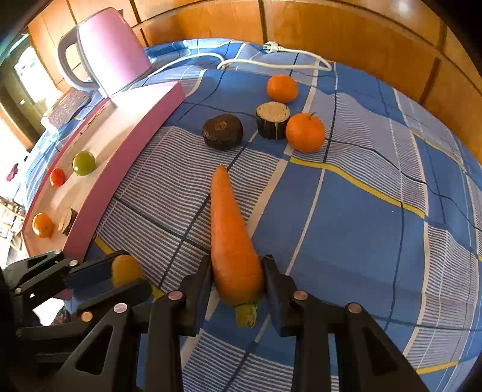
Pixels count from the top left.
1. How far from the camera would you say the dark round beet at (222,131) is? Answer in centimeters.
16 cm
2. Estimate how far from the lens the carrot at (232,229) is. Answer in centimeters.
11 cm
